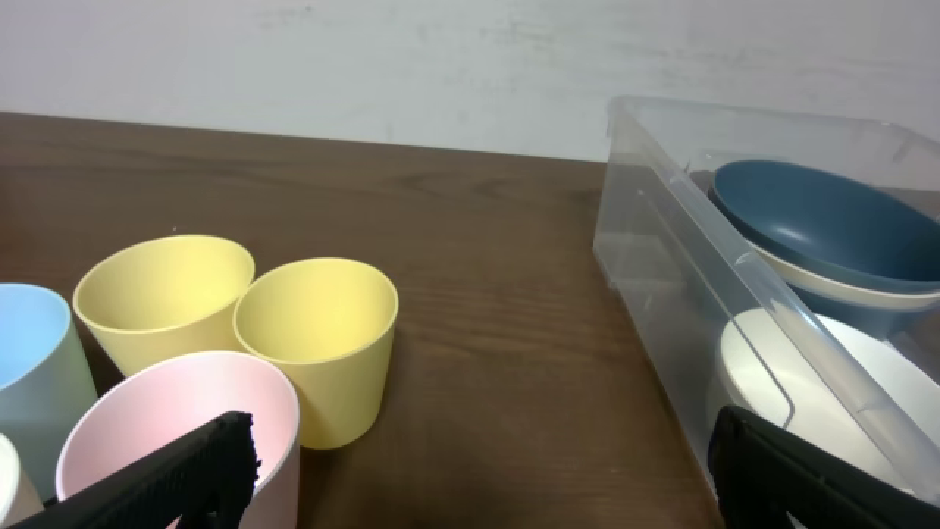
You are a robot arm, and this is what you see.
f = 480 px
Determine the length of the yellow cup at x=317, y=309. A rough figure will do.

Approximately 0.10 m.

